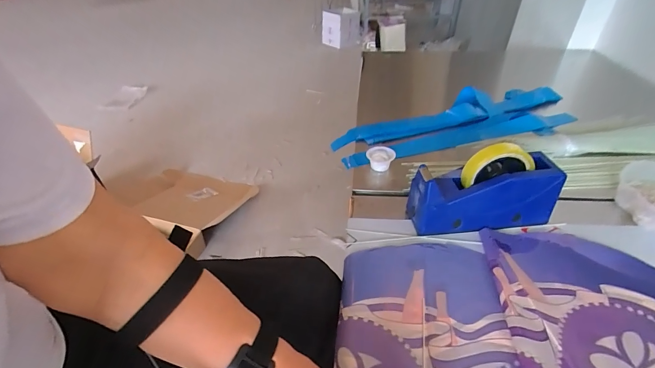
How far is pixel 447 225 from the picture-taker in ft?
1.59

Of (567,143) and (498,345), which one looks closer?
(498,345)

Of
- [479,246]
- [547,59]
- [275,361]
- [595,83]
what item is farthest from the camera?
[547,59]

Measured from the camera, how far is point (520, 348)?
13.76 inches

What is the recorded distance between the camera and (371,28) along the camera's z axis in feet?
7.72

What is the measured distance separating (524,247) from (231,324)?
1.445ft

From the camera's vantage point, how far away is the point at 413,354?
1.184 ft

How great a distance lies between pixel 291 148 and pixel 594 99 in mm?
1198

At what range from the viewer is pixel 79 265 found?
22.8cm

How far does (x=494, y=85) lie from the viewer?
1.39 metres

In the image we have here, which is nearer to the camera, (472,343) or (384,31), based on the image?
(472,343)

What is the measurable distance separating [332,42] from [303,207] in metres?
1.84

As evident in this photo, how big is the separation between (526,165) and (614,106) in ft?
3.41

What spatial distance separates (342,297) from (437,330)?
11.9 centimetres

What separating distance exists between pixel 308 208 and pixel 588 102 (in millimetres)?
1088

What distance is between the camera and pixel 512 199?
0.47 metres

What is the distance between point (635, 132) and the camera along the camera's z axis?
24.76 inches

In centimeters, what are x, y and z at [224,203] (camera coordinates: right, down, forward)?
(-39.5, 7.5, 125.9)

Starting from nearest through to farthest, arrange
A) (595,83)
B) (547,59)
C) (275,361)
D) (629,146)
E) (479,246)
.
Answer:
(275,361)
(479,246)
(629,146)
(595,83)
(547,59)

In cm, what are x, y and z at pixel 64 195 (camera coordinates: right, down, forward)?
(-16.3, 0.7, 20.3)

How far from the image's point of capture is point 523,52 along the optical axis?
4.085 ft

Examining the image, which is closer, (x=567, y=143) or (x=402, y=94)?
(x=567, y=143)

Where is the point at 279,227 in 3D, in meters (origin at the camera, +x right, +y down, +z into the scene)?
(-0.176, 0.160, 1.198)
